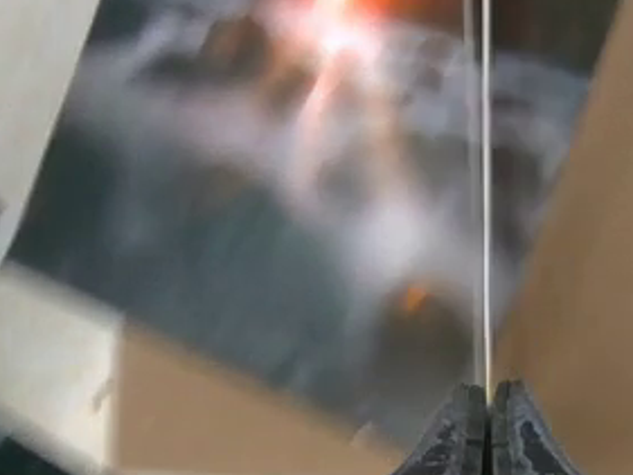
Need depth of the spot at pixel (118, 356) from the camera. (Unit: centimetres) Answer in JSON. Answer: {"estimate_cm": 55.4}
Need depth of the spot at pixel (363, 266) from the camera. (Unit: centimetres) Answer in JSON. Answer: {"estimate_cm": 48.6}
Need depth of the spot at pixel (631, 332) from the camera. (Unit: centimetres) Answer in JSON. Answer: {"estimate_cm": 41.6}
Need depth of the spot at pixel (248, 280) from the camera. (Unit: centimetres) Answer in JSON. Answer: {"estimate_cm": 52.0}
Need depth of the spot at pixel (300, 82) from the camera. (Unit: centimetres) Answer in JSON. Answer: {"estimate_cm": 52.1}
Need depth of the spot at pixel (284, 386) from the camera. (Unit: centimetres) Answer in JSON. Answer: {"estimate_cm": 49.9}
